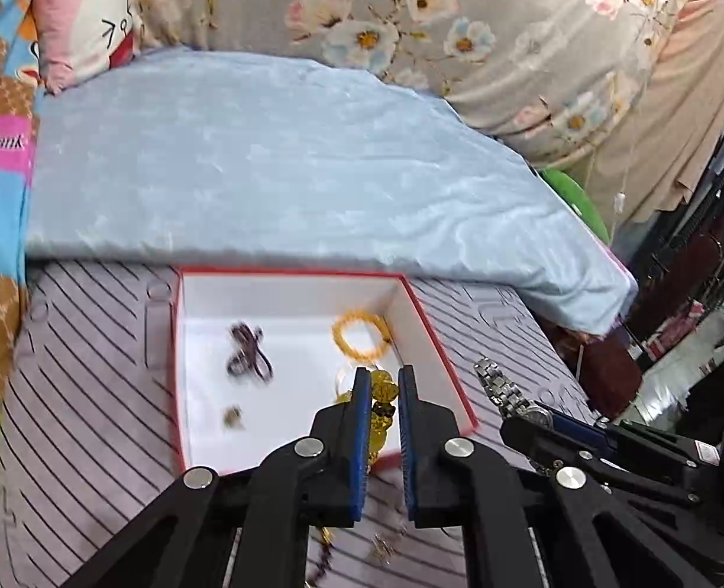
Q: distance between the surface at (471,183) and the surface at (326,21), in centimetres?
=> The distance is about 63.9 centimetres.
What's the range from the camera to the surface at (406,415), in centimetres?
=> I'd estimate 9.4 centimetres.
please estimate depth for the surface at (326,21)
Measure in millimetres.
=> I'd say 822 millimetres.
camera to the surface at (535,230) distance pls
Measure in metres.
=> About 0.709 metres.
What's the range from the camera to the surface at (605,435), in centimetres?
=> About 15.3 centimetres from the camera.
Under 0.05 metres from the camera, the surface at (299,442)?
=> No.
